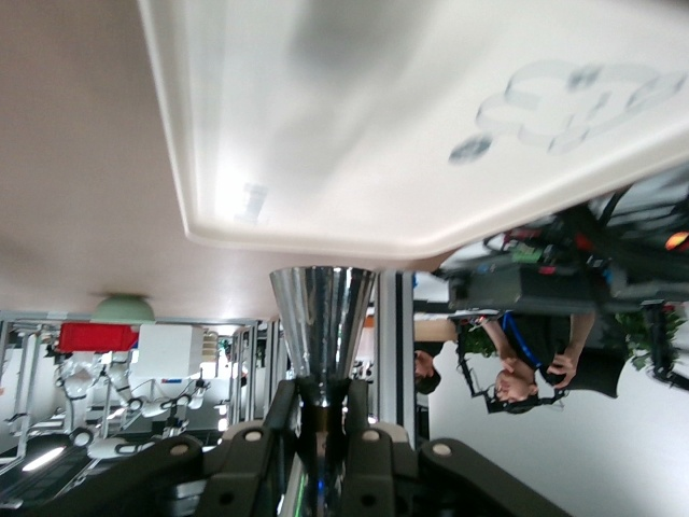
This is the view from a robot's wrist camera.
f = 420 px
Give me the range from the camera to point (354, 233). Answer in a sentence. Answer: Point (354, 233) has a depth from the camera of 37.0 cm.
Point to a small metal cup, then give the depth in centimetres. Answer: (322, 322), 14.6 cm
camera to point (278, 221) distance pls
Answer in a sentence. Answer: The camera sees point (278, 221) at a depth of 33.2 cm.
